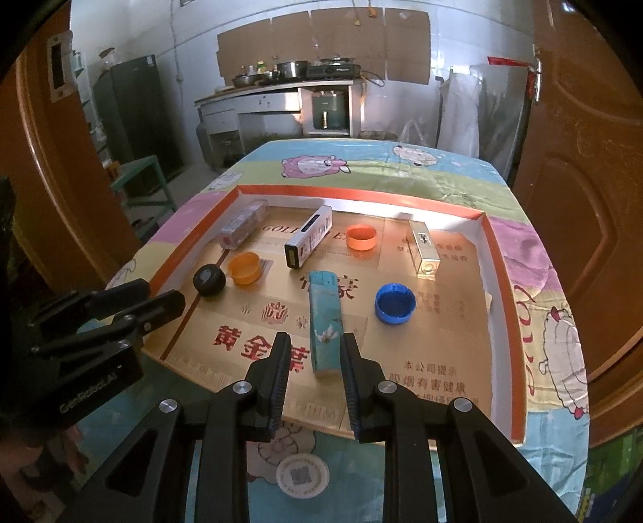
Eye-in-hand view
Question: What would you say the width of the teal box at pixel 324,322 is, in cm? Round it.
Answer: 2 centimeters, roughly.

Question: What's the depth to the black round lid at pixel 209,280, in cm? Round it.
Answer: The black round lid at pixel 209,280 sits about 20 centimeters away.

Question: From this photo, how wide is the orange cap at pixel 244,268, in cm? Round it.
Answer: It measures about 3 centimeters.

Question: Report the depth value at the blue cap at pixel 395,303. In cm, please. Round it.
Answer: The depth is 18 centimeters.

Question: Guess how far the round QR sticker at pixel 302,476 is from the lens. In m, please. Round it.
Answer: Approximately 0.10 meters.

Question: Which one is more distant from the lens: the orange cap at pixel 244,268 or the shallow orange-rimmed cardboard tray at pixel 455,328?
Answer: The orange cap.

